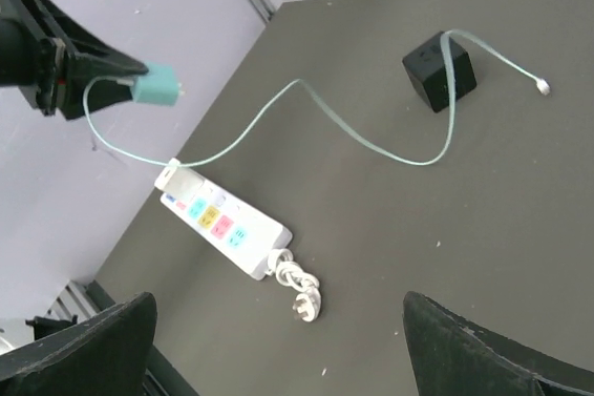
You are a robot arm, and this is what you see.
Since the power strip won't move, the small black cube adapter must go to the left in the image to meet it.
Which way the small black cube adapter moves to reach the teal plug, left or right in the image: left.
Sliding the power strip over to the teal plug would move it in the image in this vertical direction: up.
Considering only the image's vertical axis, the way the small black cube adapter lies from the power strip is up.
